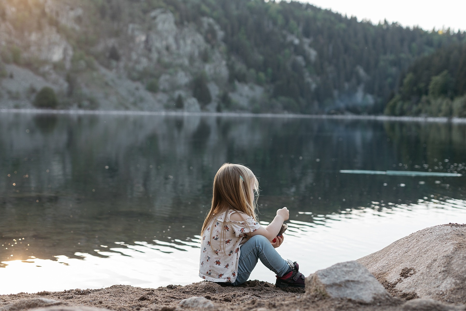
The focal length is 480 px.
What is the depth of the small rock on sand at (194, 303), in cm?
447.7
